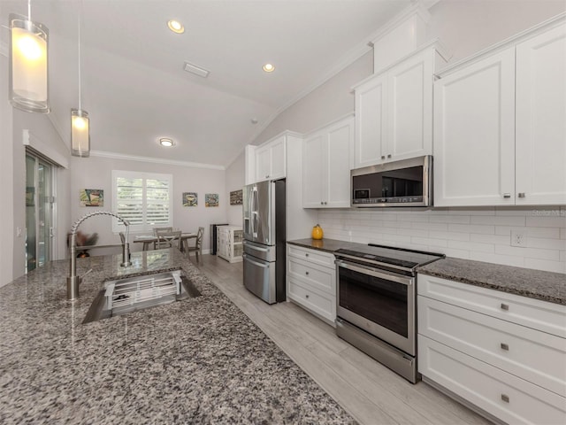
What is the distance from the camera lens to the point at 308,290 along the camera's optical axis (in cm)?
280

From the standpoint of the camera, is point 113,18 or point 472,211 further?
point 113,18

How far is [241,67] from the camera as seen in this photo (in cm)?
324

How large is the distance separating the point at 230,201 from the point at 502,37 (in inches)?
240

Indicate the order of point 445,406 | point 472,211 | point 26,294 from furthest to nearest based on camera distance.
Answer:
point 472,211
point 445,406
point 26,294

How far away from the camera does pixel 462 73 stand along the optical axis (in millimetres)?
1685

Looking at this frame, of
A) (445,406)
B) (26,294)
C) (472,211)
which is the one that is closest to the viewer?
(26,294)

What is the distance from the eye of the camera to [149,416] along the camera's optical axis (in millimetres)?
485

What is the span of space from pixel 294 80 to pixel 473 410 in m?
4.09

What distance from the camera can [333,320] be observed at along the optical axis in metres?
2.44

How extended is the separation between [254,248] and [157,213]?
3952mm

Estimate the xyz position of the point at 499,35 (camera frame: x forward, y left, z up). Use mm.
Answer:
(1796, -1752, 1430)

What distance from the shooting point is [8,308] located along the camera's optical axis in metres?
1.03

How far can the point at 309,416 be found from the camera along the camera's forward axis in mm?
493

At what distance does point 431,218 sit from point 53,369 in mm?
2654

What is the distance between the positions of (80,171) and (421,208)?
6.73 m

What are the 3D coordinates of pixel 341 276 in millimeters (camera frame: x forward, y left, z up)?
(2285, -606, -661)

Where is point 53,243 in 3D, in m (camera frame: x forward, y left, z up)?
(4.04, 4.19, -0.56)

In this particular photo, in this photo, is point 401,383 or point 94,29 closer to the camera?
point 401,383

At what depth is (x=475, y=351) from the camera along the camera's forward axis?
1441mm

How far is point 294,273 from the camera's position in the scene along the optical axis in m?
3.05

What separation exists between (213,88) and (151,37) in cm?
118
